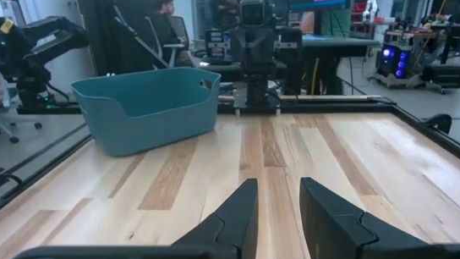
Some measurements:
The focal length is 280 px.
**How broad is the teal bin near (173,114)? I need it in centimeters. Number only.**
24.6

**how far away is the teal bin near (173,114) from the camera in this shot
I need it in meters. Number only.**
0.529

